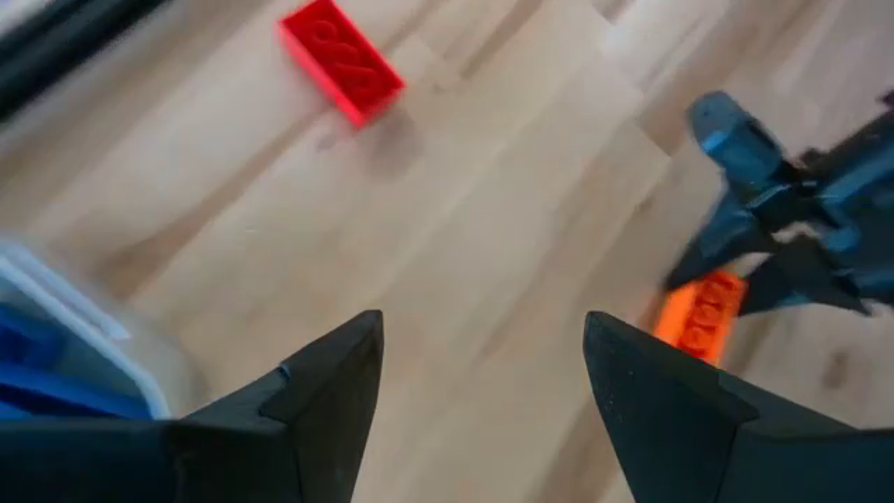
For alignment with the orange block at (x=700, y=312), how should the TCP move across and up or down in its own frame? right: 145 millimetres, then down: 73 millimetres
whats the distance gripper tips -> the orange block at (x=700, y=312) roughly 225 millimetres
